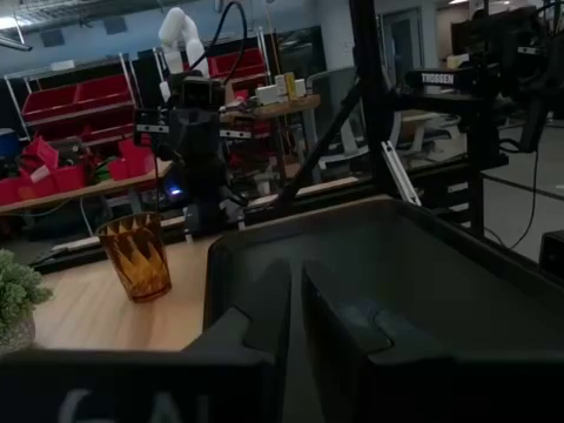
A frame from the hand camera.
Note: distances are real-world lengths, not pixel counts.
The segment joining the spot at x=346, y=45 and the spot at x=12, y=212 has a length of 373 centimeters.
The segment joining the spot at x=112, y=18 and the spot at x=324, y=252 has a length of 429 centimeters.
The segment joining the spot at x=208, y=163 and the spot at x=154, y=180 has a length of 144 centimeters.
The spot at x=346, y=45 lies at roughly 434 centimeters from the camera.
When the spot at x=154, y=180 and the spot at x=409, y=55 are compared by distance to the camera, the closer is the spot at x=154, y=180.
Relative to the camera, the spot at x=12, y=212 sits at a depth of 195 centimeters.
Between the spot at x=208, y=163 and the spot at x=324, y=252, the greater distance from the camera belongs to the spot at x=208, y=163.
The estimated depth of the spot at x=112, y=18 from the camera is 387 centimeters.
